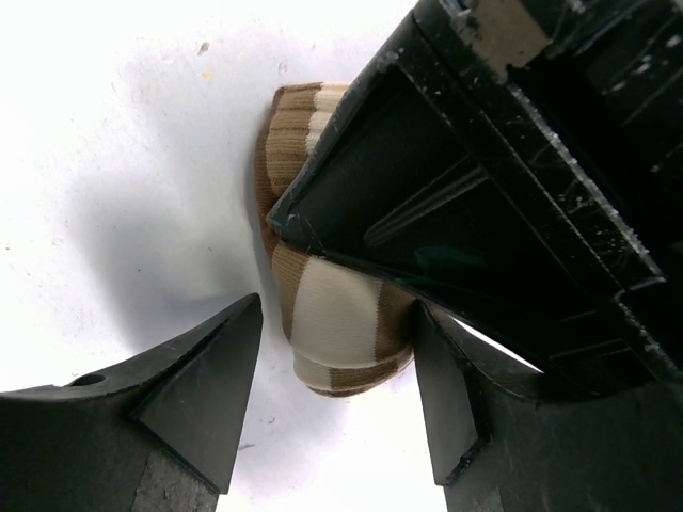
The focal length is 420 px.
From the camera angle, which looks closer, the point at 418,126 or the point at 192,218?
the point at 418,126

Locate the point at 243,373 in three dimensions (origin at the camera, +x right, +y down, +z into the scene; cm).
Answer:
(-3.2, 3.6, 12.4)

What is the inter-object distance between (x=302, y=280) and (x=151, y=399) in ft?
0.185

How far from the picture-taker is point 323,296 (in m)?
0.116

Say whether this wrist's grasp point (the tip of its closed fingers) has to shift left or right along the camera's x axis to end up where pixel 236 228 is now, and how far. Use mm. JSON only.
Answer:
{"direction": "left", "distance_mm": 33}

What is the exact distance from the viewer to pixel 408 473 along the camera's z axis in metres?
0.230

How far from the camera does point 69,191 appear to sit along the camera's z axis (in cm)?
11.5

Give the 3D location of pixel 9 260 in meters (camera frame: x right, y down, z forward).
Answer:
(-0.093, 0.002, 0.113)

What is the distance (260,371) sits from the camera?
16.4 cm

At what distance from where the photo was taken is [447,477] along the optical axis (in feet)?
0.301

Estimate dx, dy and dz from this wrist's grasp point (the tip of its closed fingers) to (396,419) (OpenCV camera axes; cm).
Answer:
(2.9, 6.5, 6.1)

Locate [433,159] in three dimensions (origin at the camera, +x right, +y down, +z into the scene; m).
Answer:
(0.014, -0.016, 0.070)

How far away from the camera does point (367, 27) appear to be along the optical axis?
139 millimetres

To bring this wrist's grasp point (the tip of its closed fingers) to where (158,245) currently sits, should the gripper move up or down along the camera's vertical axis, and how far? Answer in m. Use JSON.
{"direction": "up", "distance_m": 0.021}

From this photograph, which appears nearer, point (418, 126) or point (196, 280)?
point (418, 126)

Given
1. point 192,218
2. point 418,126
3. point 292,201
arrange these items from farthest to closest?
point 192,218 → point 292,201 → point 418,126

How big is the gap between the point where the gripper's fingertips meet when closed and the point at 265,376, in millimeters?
44

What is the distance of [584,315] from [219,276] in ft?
0.369

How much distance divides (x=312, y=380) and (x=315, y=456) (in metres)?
0.078

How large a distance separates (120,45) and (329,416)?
6.27 inches

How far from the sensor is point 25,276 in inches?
4.58

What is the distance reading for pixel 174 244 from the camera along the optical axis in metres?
0.133

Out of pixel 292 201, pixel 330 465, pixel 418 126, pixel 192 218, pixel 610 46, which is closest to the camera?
pixel 610 46

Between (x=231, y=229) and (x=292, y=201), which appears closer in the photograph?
(x=292, y=201)

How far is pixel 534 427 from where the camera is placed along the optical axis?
0.050 m

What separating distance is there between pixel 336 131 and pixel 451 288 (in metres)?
0.039
